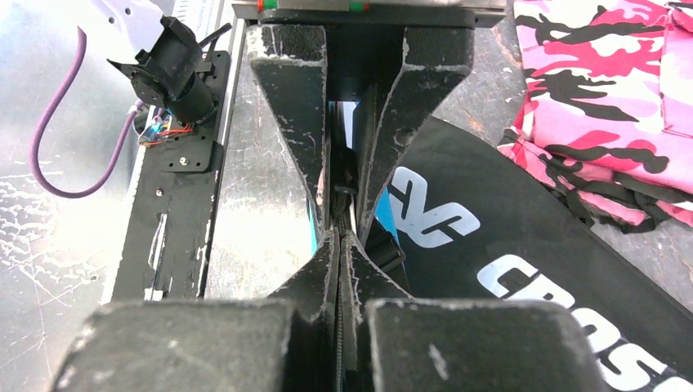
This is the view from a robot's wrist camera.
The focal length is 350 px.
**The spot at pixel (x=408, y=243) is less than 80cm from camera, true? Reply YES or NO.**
YES.

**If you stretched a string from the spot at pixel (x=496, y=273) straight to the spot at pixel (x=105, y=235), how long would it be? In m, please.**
I'd say 0.487m.

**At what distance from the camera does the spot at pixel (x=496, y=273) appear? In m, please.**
That's 0.367m.

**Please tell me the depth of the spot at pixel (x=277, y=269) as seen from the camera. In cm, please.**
It's roughly 42.4cm from the lens.

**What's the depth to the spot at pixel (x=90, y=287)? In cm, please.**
It's about 44.5cm away.

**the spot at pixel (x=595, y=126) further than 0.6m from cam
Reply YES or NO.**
NO.

